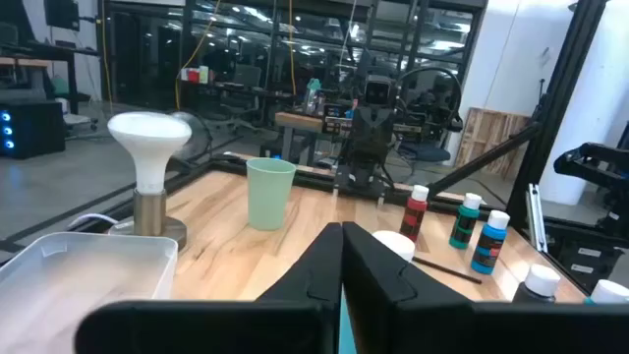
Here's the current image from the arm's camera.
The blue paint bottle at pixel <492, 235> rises 98 millimeters from the table.
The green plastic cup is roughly 65 millimeters across.
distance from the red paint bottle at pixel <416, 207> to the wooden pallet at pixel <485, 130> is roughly 4369 millimeters
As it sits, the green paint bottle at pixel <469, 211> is 95 millimeters tall.
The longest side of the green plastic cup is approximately 120 millimeters.
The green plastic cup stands 106 millimeters high.
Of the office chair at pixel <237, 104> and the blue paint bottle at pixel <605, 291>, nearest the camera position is the blue paint bottle.
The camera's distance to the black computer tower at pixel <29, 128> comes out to 2813 millimeters.
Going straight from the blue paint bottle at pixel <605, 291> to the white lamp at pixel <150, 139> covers 509 millimeters.
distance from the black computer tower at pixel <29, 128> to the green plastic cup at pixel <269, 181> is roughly 3431 millimeters
